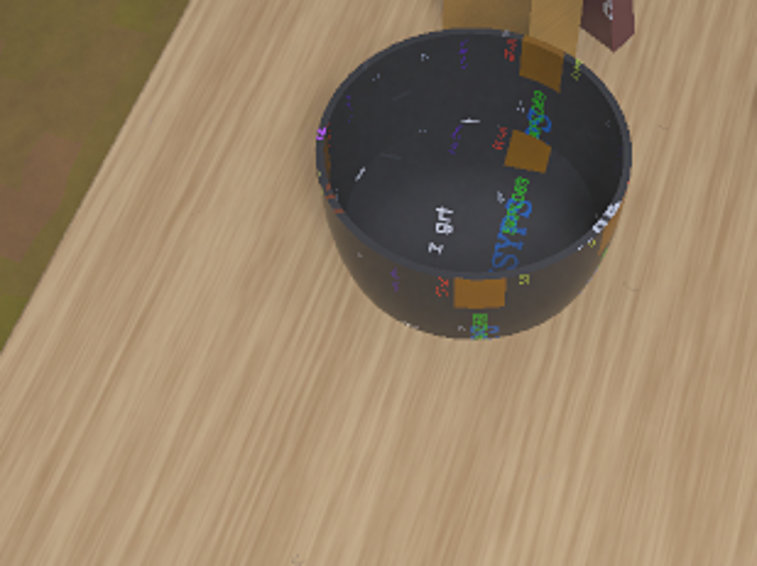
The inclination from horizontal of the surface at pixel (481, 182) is 0°.
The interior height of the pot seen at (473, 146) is 2 inches.
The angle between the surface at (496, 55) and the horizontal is 89°.
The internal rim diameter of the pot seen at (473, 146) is 4 inches.
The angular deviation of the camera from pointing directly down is 33°.
